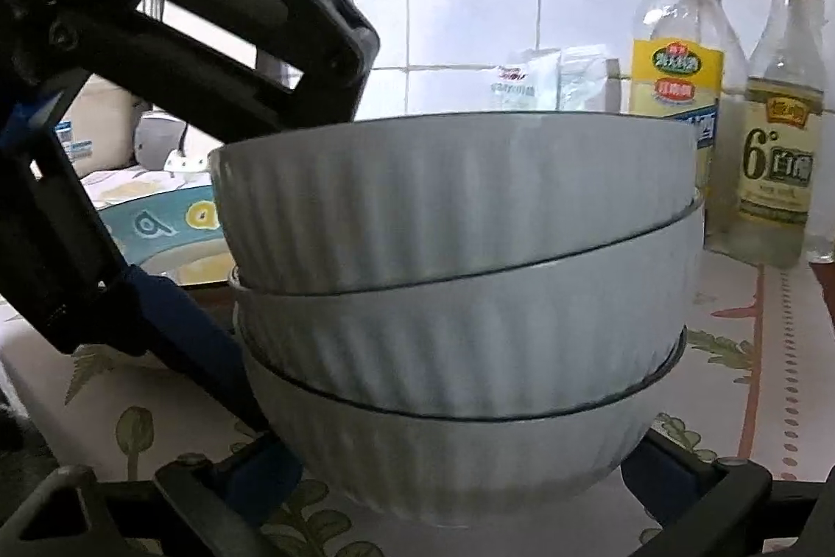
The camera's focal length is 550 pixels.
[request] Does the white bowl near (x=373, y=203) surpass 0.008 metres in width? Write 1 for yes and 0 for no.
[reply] 1
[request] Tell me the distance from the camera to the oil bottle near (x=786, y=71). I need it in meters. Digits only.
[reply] 0.330
